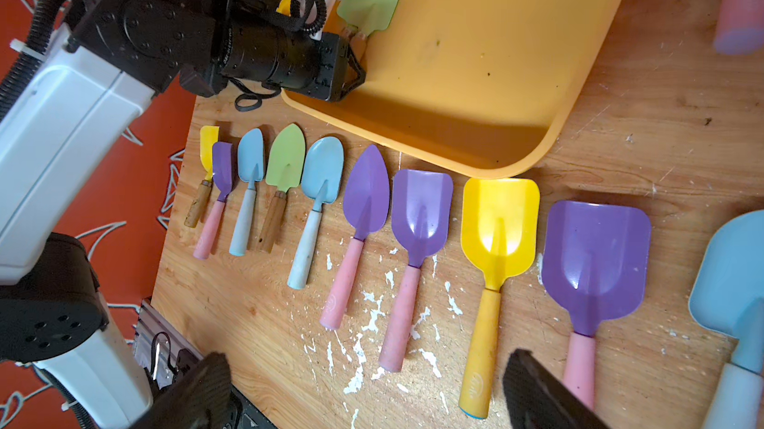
Looking at this image, would you say the green blade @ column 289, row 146 sits more than 0.6 m from the gripper's fingertips in a direct line?
Answer: no
To bring the green blade to the purple shovel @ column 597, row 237, is the motion to the right or to the left in the image?
Answer: right
To get to the green blade, what vertical direction in the photo does the purple shovel need to move in?
Answer: up
which direction in depth does the purple shovel travel to get to the green blade: farther from the camera or closer to it?
Answer: farther
